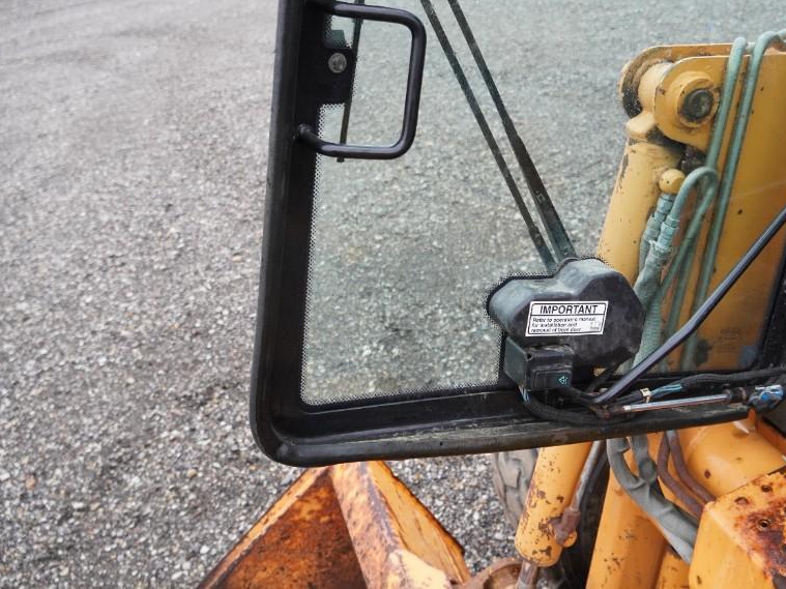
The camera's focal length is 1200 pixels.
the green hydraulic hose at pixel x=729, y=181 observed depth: 186 centimeters
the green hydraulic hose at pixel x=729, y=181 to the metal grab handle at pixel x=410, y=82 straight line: 61 centimeters
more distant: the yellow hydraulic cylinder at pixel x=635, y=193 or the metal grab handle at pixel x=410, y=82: the yellow hydraulic cylinder
